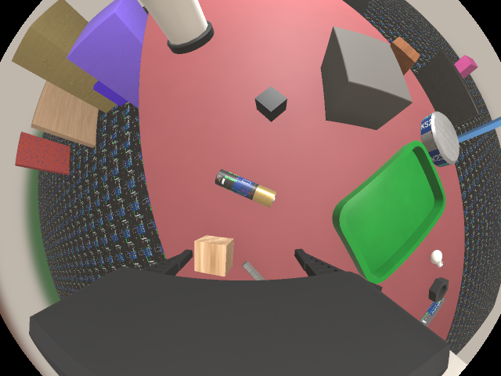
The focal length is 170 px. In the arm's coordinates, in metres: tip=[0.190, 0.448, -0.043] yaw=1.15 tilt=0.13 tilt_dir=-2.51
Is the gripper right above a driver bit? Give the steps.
Driver bit: at (252, 271)
Where the gripper would land: (248, 245)
Gap right in the picture ≈ 0.005 m
Gap up in the picture ≈ -0.029 m
Picture right, in the arm's axes = (cos(yaw), sin(yaw)) = (cos(1.15), sin(1.15)) = (0.408, 0.913)
Picture up, in the arm's axes = (-sin(yaw), cos(yaw)) = (-0.913, 0.408)
Move = gap right × picture right + gap up × picture up = 0.005 × (0.408, 0.913) + (-0.029) × (-0.913, 0.408) = (0.029, -0.007) m
New position = tip + move = (0.190, 0.448) + (0.029, -0.007) = (0.219, 0.441) m
Distance to move = √(0.029² + (-0.007)²) = 0.030 m
Lined up (within 0.02 m)? 0.030 ≥ 0.02, so no
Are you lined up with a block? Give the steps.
Block: at (214, 254)
Where the gripper would land: (248, 245)
Gap right in the picture ≈ -0.029 m
Gap up in the picture ≈ -0.003 m
Picture right, in the arm's axes = (cos(yaw), sin(yaw)) = (cos(1.15), sin(1.15)) = (0.408, 0.913)
Picture up, in the arm's axes = (-sin(yaw), cos(yaw)) = (-0.913, 0.408)
Move = gap right × picture right + gap up × picture up = -0.029 × (0.408, 0.913) + (-0.003) × (-0.913, 0.408) = (-0.009, -0.028) m
New position = tip + move = (0.190, 0.448) + (-0.009, -0.028) = (0.181, 0.420) m
Distance to move = √((-0.009)² + (-0.028)²) = 0.029 m
Lined up (within 0.02 m)? 0.029 ≥ 0.02, so no
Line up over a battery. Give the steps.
Battery: at (245, 188)
Where the gripper would land: (248, 245)
Gap right in the picture ≈ 0.001 m
Gap up in the picture ≈ 0.063 m
Picture right, in the arm's axes = (cos(yaw), sin(yaw)) = (cos(1.15), sin(1.15)) = (0.408, 0.913)
Picture up, in the arm's axes = (-sin(yaw), cos(yaw)) = (-0.913, 0.408)
Move = gap right × picture right + gap up × picture up = 0.001 × (0.408, 0.913) + 0.063 × (-0.913, 0.408) = (-0.057, 0.027) m
New position = tip + move = (0.190, 0.448) + (-0.057, 0.027) = (0.133, 0.475) m
Distance to move = √((-0.057)² + 0.027²) = 0.063 m
Lined up already (within 0.02 m)? 0.063 ≥ 0.02, so no
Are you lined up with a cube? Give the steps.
Cube: at (271, 103)
Where the gripper would land: (248, 245)
Gap right in the picture ≈ 0.032 m
Gap up in the picture ≈ 0.154 m
Picture right, in the arm's axes = (cos(yaw), sin(yaw)) = (cos(1.15), sin(1.15)) = (0.408, 0.913)
Picture up, in the arm's axes = (-sin(yaw), cos(yaw)) = (-0.913, 0.408)
Move = gap right × picture right + gap up × picture up = 0.032 × (0.408, 0.913) + 0.154 × (-0.913, 0.408) = (-0.128, 0.092) m
New position = tip + move = (0.190, 0.448) + (-0.128, 0.092) = (0.062, 0.540) m
Distance to move = √((-0.128)² + 0.092²) = 0.158 m
Lined up (within 0.02 m)? 0.158 ≥ 0.02, so no
